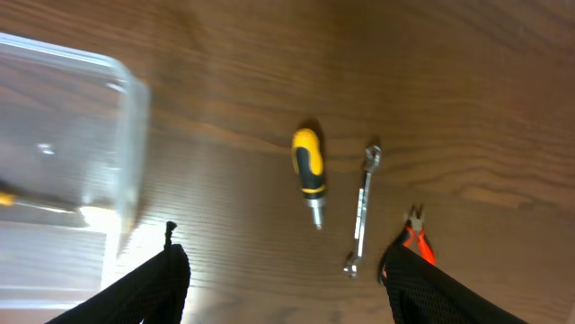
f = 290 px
For a two-finger grasp, how wide is the yellow-and-black screwdriver at [306, 154] (cm)?
2.5
Let me know the depth of the yellow-and-black screwdriver at [306, 154]. Answer in cm.
29.9
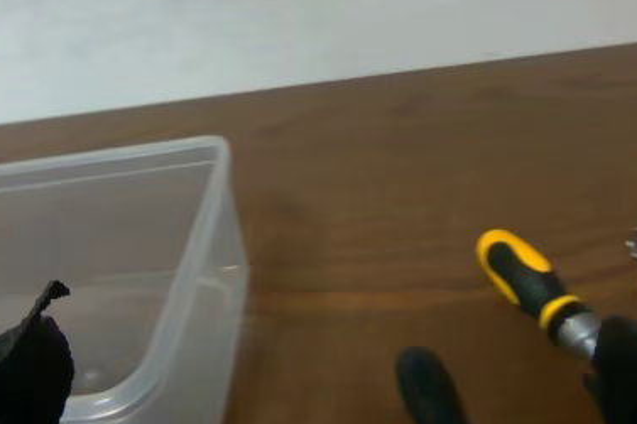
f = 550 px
For a two-finger grasp, how wide is the yellow tool handle (cm)?
2.9
Let me know the depth of the yellow tool handle. Answer in cm.
29.9
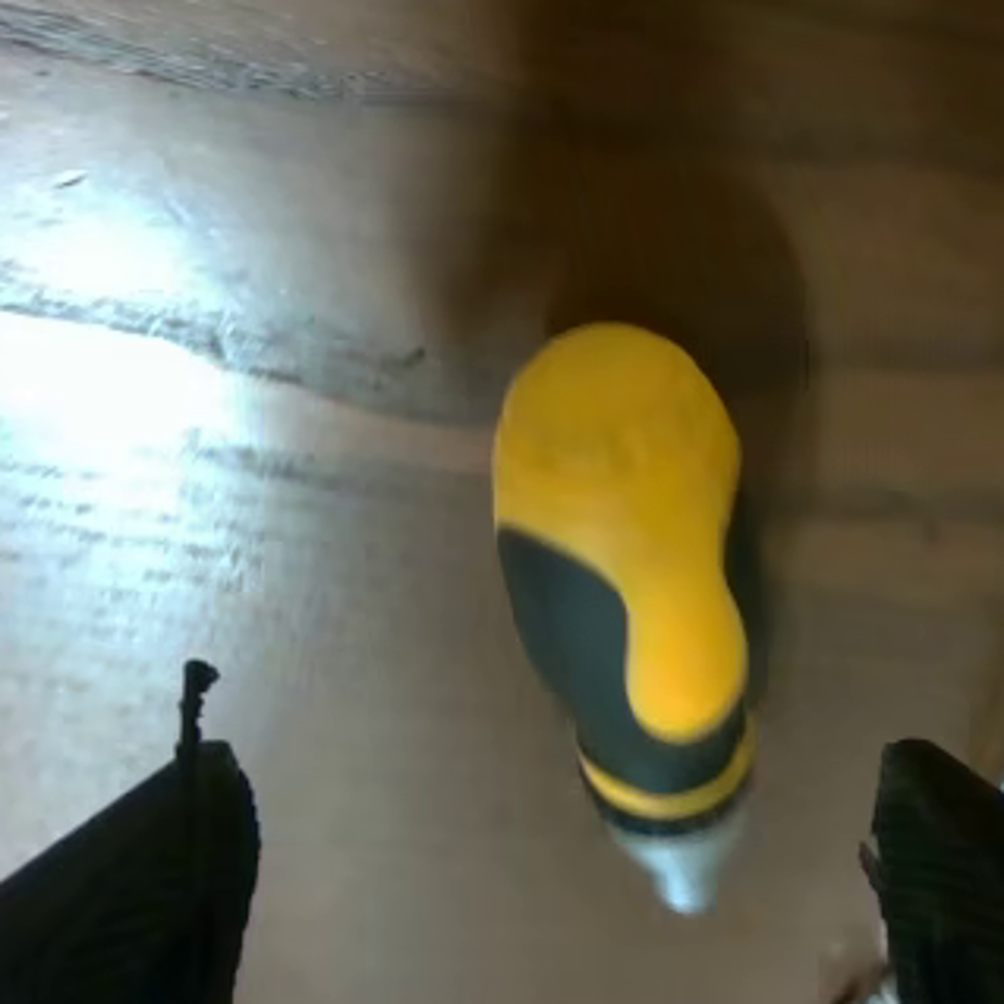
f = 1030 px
Let me know the depth of the yellow-and-black screwdriver. Answer in cm.
9.8
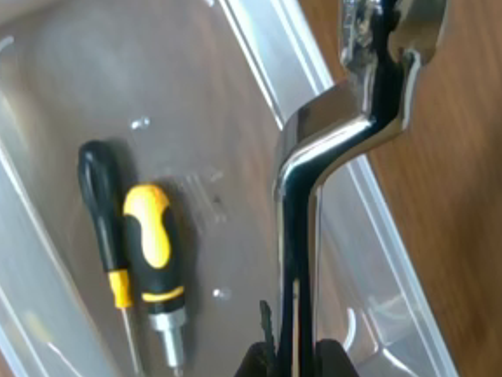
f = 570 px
Let me know the depth of the yellow-and-black screwdriver at [149, 217]. Answer in cm.
33.7
